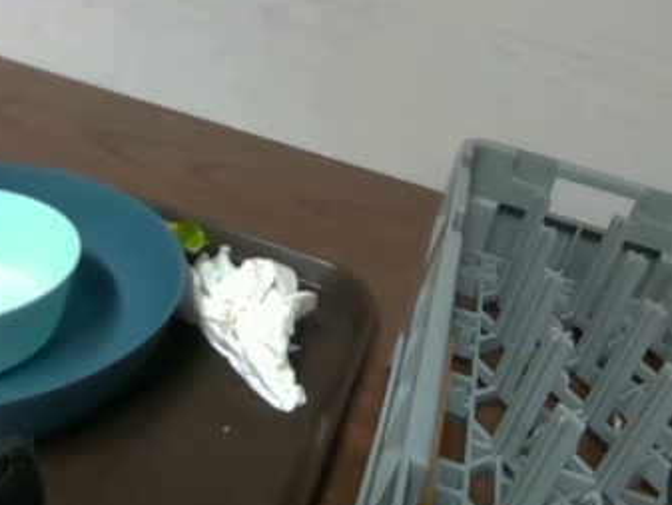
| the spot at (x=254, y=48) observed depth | 60.5 centimetres |
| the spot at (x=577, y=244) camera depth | 47.1 centimetres |
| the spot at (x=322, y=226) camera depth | 51.4 centimetres |
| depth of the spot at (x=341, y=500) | 29.4 centimetres |
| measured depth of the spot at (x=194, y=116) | 64.8 centimetres |
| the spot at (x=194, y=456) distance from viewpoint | 29.6 centimetres |
